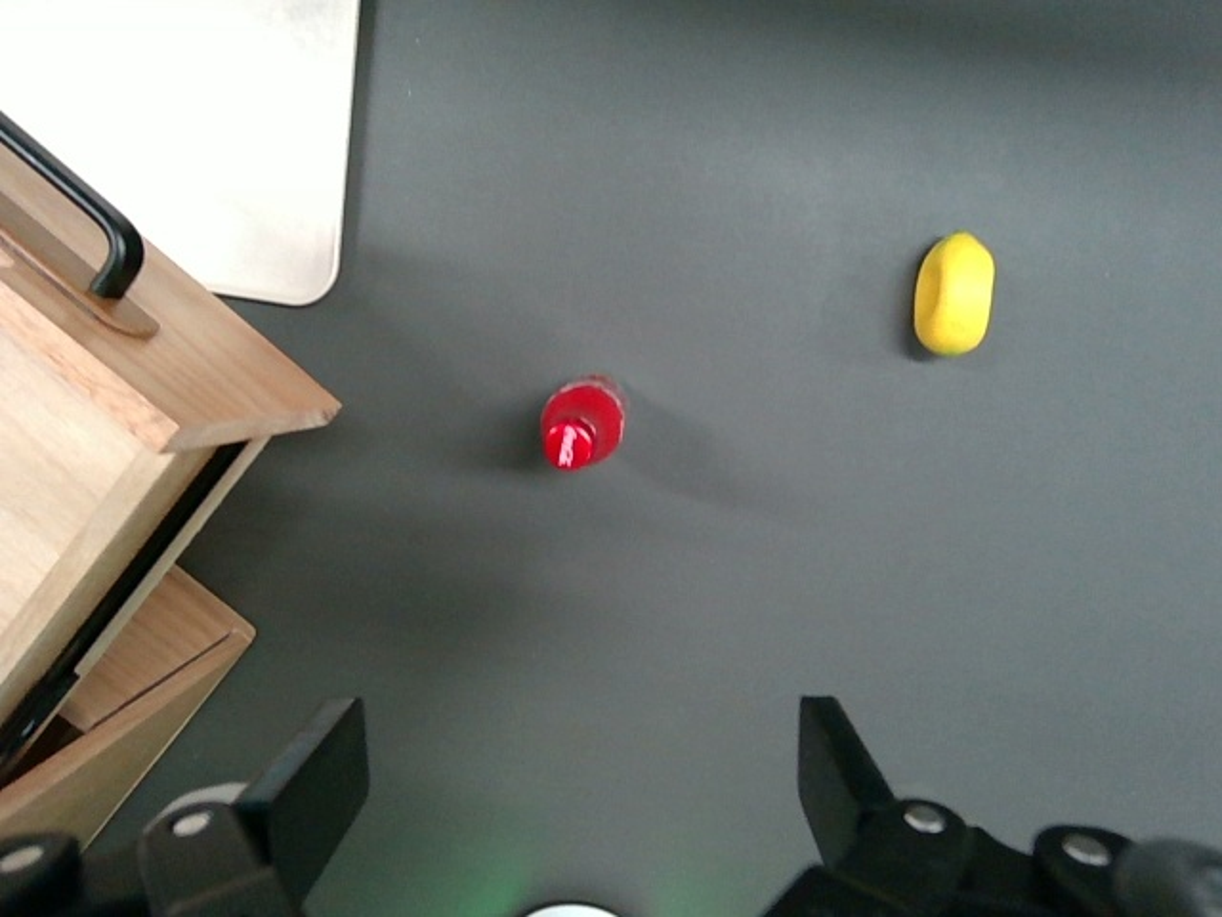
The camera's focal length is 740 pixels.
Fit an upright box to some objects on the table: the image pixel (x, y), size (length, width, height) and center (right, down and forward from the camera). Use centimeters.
- red bottle: [583, 423], [4.8, 4.0, 19.0], [-1.5, -3.2, 48.3] cm
- yellow plastic object: [953, 287], [8.2, 4.2, 5.1], [24.1, -11.9, 52.3] cm

